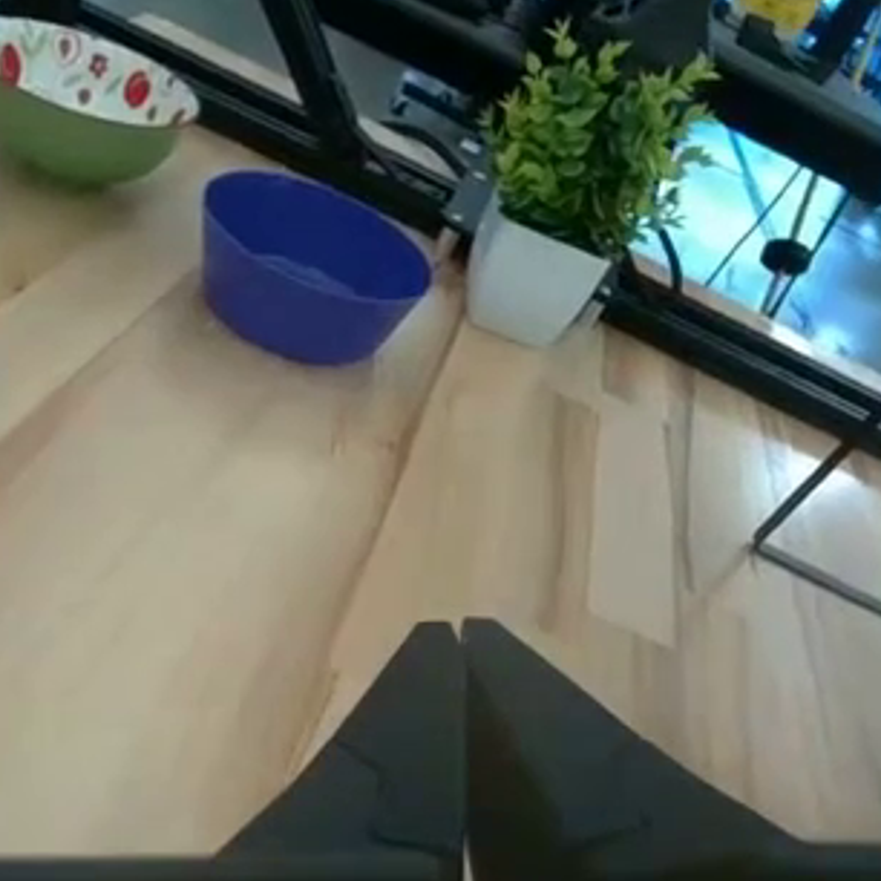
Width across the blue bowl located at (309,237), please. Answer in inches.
around 3.9 in
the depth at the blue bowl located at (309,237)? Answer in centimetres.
around 50.5 cm
